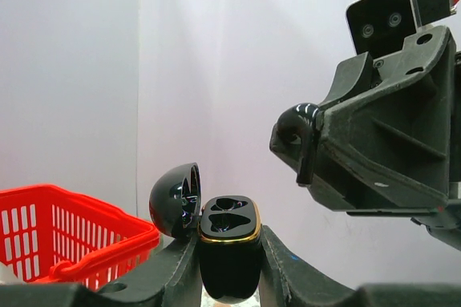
the glossy black earbud at [175, 196] - width: 2 centimeters.
range to the glossy black earbud at [175, 196]: 12 centimeters.
